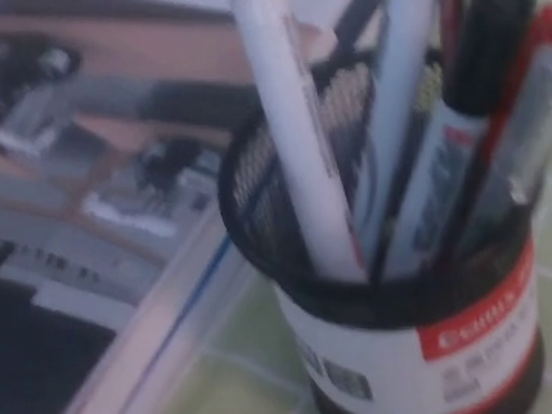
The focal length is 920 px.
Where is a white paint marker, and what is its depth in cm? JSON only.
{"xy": [259, 2], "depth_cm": 25.9}
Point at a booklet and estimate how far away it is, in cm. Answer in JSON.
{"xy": [86, 68], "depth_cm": 36.1}
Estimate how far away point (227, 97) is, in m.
0.340
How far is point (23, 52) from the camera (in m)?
0.372
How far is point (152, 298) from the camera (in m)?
0.302
